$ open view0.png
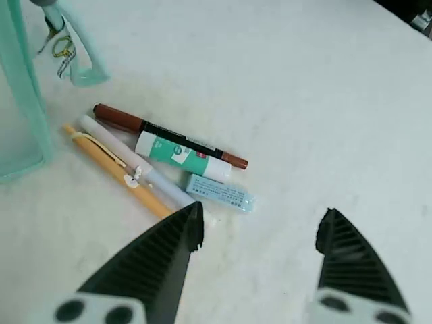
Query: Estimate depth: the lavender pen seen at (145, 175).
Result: roughly 25.0 centimetres
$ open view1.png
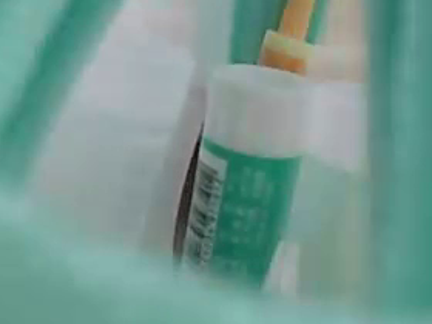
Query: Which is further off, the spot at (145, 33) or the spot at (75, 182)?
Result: the spot at (145, 33)
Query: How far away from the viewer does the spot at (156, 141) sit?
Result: roughly 28.1 centimetres
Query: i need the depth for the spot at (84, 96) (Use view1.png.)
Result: roughly 31.7 centimetres
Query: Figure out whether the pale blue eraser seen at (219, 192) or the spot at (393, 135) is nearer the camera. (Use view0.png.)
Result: the pale blue eraser seen at (219, 192)
